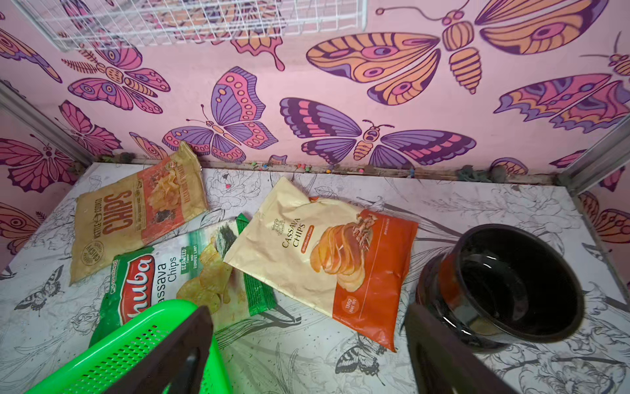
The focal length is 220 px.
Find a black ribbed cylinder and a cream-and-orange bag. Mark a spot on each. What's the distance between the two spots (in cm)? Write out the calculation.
Black ribbed cylinder: pixel (500, 286), depth: about 23.2 cm
Cream-and-orange bag: pixel (324, 259), depth: about 38.2 cm
Offset in the image plane: about 17.7 cm
Depth offset = 38.2 - 23.2 = 15.0 cm
Total distance = sqrt(offset in the image plane^2 + depth offset^2) = sqrt(17.7^2 + 15.0^2) = 23.2 cm
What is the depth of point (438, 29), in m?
0.295
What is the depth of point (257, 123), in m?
0.465
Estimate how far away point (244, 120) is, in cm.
46.4
